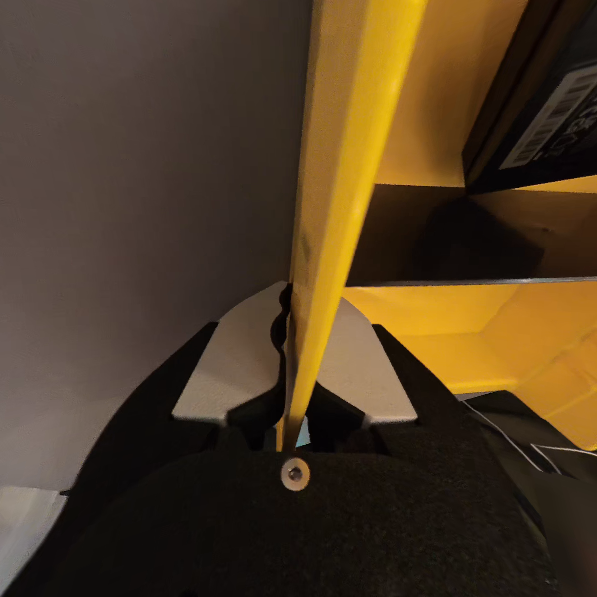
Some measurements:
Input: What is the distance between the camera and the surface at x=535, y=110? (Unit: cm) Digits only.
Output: 8.3
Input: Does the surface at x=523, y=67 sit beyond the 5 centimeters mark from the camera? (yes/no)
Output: Yes.
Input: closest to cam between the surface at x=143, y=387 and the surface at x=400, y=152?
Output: surface at x=143, y=387
